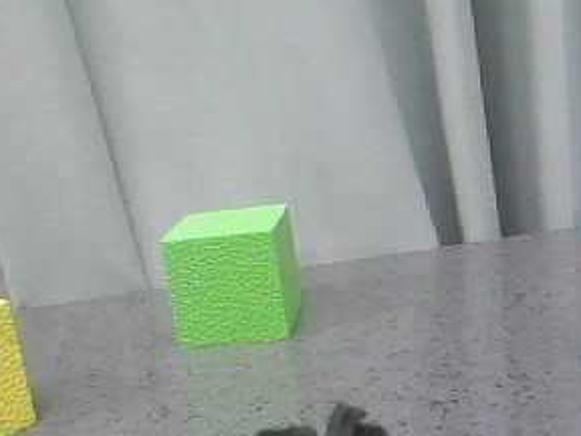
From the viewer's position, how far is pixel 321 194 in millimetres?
644

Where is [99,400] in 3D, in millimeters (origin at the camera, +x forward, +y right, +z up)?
(472, -91, -87)

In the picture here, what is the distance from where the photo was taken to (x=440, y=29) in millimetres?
629

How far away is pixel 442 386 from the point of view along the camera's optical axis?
1.405 ft

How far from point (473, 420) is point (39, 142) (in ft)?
1.131

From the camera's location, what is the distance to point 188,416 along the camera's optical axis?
437mm

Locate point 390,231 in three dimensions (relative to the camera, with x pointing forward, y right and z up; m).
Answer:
(0.649, 0.066, -0.009)

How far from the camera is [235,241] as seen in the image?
1.663 feet

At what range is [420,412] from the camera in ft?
1.326

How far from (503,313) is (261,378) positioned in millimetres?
134

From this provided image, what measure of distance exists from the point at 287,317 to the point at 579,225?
0.806 ft

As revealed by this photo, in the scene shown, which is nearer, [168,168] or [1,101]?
[1,101]

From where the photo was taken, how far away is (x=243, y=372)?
48.0cm

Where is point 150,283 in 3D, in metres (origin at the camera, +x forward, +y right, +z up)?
(0.658, -0.093, -0.044)

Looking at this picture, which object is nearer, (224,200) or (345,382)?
(345,382)

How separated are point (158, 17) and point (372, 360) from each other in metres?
0.280

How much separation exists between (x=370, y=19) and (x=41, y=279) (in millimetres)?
268

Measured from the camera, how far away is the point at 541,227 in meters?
0.672

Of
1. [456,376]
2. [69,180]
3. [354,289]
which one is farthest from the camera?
[69,180]

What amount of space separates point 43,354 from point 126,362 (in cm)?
5.9

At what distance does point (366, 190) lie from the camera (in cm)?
64.3

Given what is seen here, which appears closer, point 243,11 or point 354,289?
point 354,289

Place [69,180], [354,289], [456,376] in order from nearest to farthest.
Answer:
[456,376]
[354,289]
[69,180]
